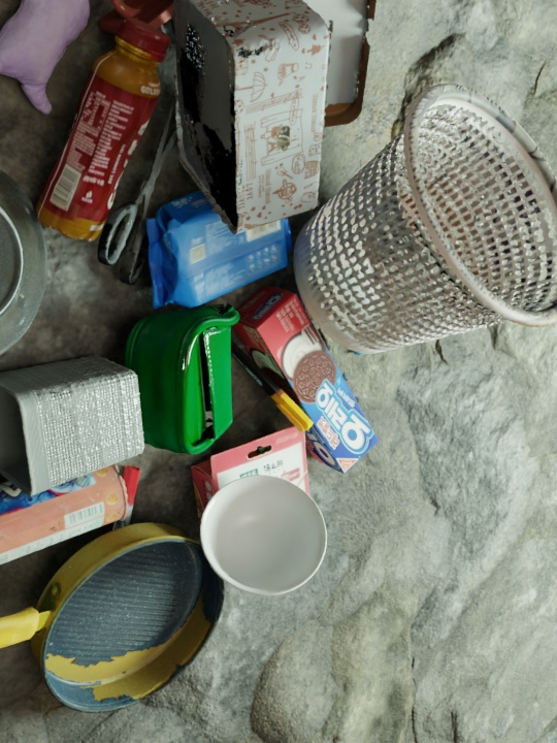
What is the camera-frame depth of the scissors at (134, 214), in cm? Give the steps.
Opposite edges: (171, 105), (124, 283)
True span parallel to the image plane ≈ 15.9 cm
Span in the image = √((171 - 124)² + (283 - 105)²) = 184 px
Focal length ≈ 950 px
Distance = focal length × true span / span in the image = 950 × 15.9 / 184 = 82.1 cm
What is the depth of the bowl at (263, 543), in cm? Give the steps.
Opposite edges: (199, 535), (327, 535)
True span parallel to the image plane ≈ 12.2 cm
Span in the image = 327 - 199 = 128 px
Distance = focal length × true span / span in the image = 950 × 12.2 / 128 = 90.5 cm
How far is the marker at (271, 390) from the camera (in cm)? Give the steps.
Opposite edges: (234, 340), (310, 430)
True span parallel to the image plane ≈ 11.5 cm
Span in the image = √((310 - 234)² + (430 - 340)²) = 118 px
Distance = focal length × true span / span in the image = 950 × 11.5 / 118 = 92.6 cm
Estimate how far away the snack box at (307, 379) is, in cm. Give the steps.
Opposite edges: (252, 295), (360, 458)
True span parallel to the image plane ≈ 19.9 cm
Span in the image = √((360 - 252)² + (458 - 295)²) = 196 px
Distance = focal length × true span / span in the image = 950 × 19.9 / 196 = 96.5 cm
